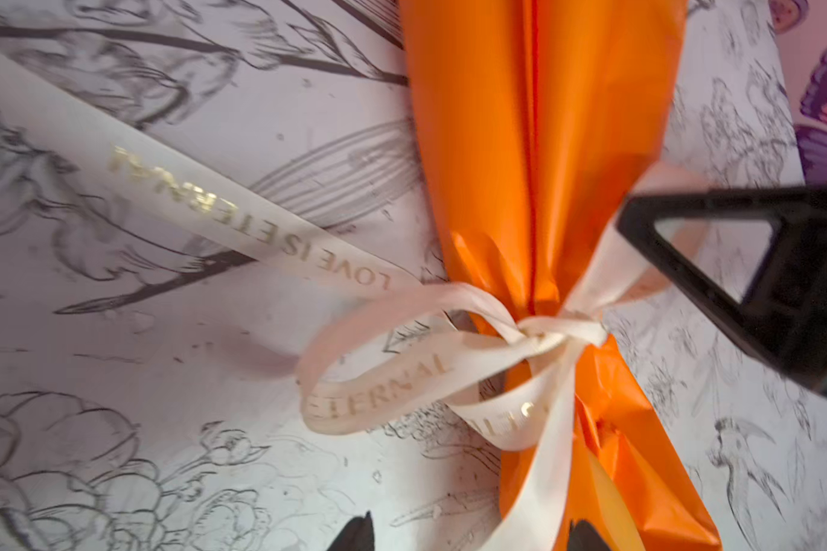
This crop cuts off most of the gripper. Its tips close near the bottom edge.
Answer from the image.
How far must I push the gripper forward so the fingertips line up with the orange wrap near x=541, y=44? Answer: It's 13.8cm.
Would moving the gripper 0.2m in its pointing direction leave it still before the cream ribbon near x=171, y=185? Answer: no
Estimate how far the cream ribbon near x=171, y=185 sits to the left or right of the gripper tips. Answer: 11.6cm to the left.
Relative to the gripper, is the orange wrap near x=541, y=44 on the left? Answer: no
